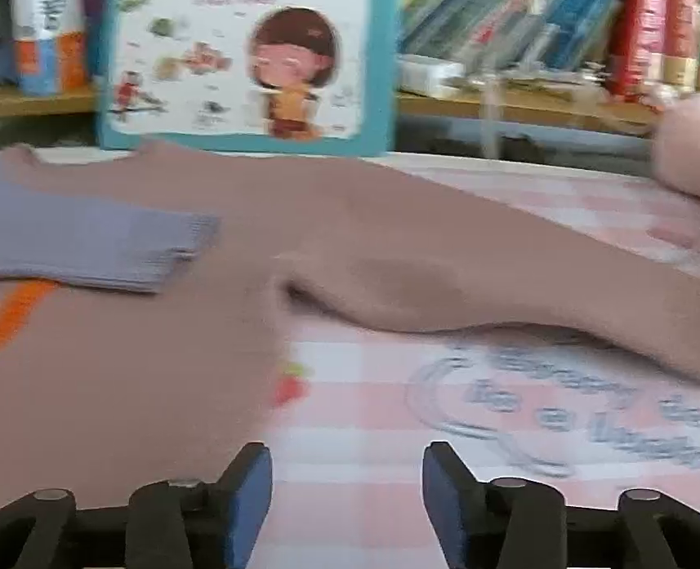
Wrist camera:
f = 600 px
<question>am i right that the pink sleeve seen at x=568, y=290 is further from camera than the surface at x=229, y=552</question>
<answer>Yep</answer>
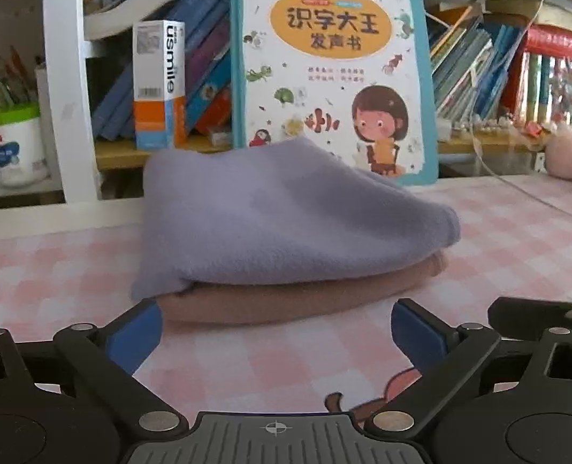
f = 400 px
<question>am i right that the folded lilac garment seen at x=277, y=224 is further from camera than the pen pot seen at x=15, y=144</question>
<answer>Nope</answer>
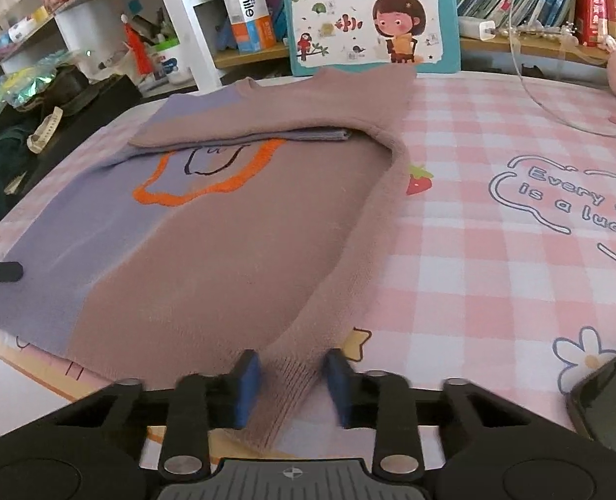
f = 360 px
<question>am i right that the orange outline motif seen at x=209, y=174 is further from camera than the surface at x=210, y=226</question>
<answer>Yep</answer>
